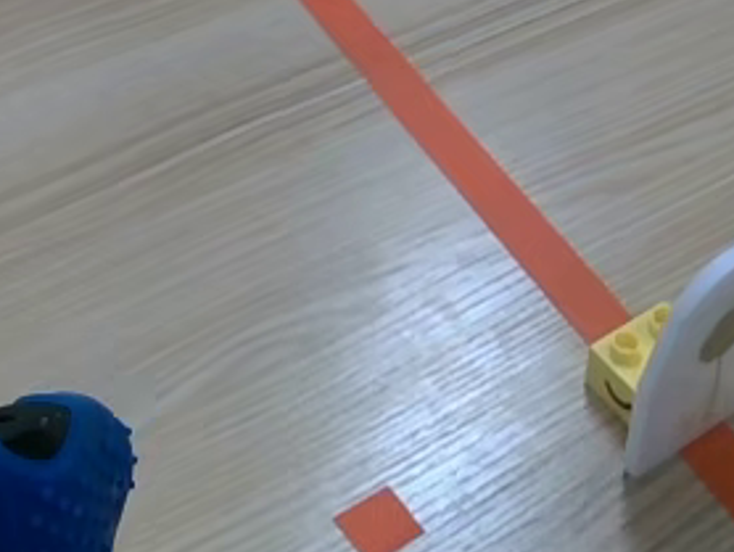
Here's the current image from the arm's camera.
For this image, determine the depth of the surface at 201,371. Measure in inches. It's roughly 13.5 inches from the lens.
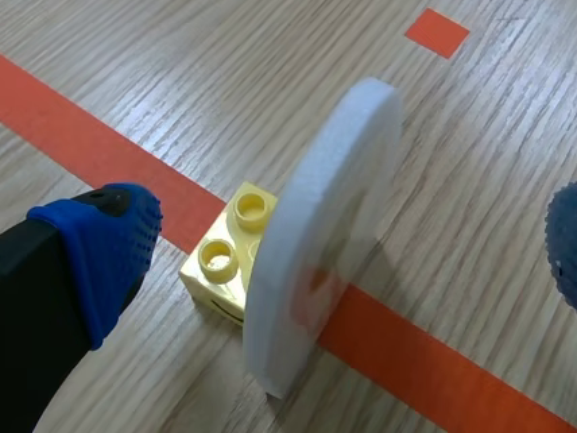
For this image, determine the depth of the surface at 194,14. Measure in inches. It's roughly 7.8 inches from the lens.
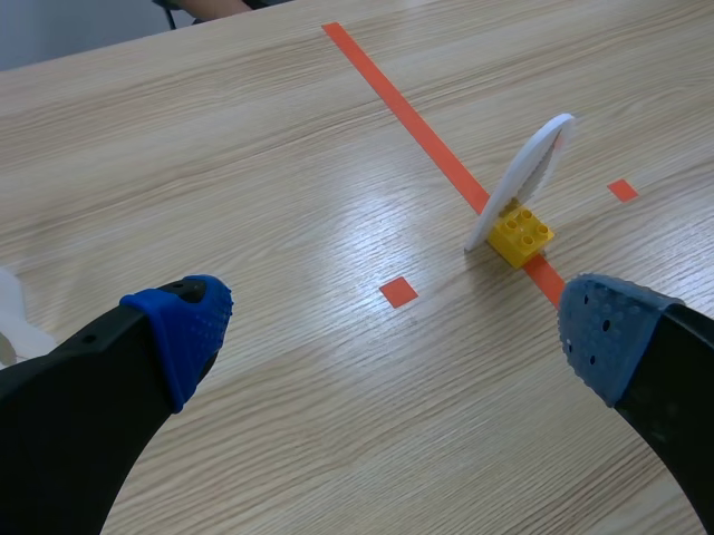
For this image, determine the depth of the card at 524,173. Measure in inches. It's roughly 10.8 inches from the lens.
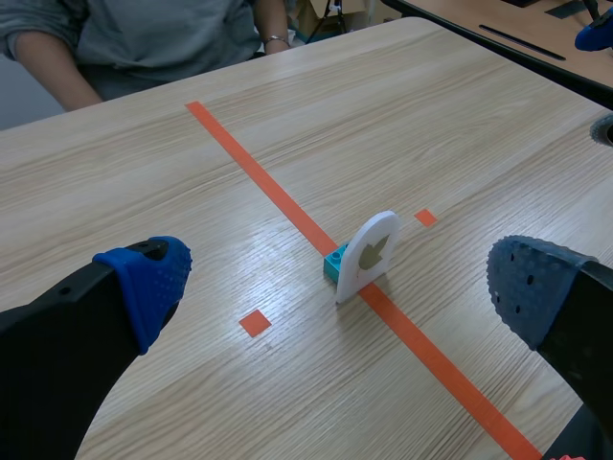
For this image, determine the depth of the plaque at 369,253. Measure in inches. It's roughly 12.0 inches from the lens.
